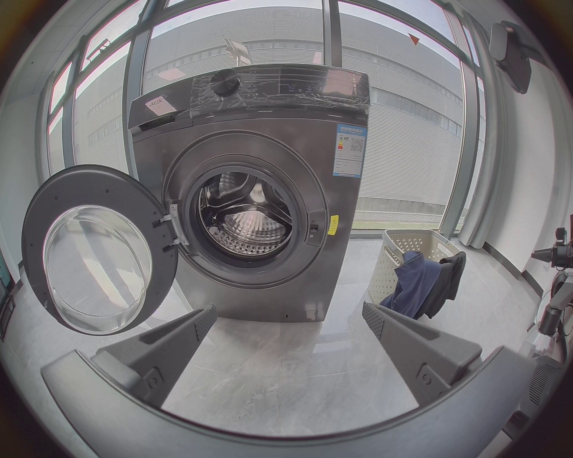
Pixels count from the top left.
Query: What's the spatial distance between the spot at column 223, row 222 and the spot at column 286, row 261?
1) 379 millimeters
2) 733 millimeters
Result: 1
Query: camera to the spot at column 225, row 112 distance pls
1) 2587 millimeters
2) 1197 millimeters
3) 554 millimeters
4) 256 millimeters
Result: 4
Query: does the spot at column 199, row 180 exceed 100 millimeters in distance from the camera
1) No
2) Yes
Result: 2
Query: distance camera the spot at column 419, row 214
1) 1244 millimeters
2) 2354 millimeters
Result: 1
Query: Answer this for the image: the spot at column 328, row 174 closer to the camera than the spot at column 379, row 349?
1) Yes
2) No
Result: 1
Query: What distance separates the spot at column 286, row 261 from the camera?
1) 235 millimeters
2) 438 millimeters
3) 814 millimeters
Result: 2
